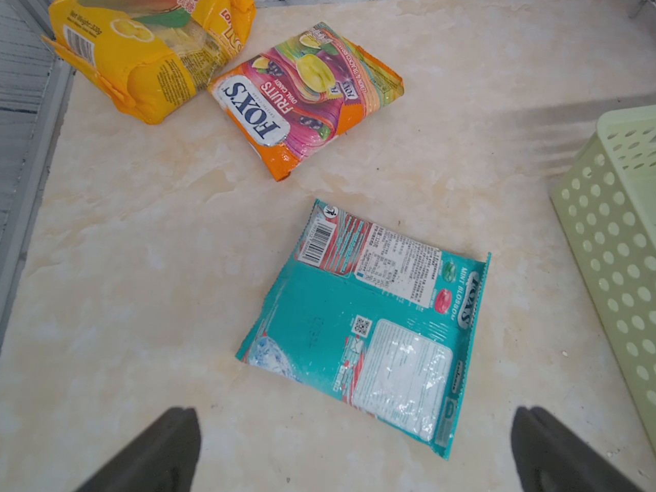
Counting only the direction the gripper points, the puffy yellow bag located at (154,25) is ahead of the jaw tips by 30.3 centimetres.
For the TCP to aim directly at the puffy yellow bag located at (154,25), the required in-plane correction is 17.9 centimetres to the left and 9.7 centimetres up.
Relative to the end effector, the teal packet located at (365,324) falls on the right.
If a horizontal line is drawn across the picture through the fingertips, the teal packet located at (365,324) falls above it.
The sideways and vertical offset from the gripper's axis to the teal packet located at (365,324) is 1.5 centimetres to the right and 8.9 centimetres down.
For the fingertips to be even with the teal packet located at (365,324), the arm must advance 13.2 centimetres.
